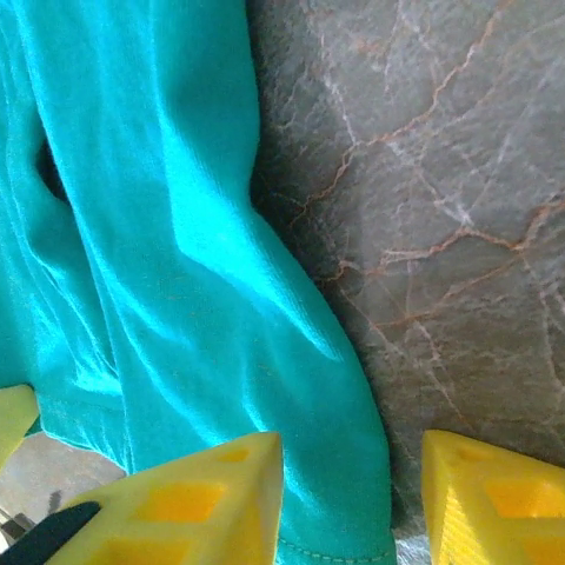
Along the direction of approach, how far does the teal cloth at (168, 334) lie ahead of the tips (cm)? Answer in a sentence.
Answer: The axial distance from the jaws to the teal cloth at (168, 334) is 3.3 centimetres.
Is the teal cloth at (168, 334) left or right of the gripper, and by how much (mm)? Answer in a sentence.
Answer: To be in line with the teal cloth at (168, 334), the fingertips should slide 48 millimetres left.
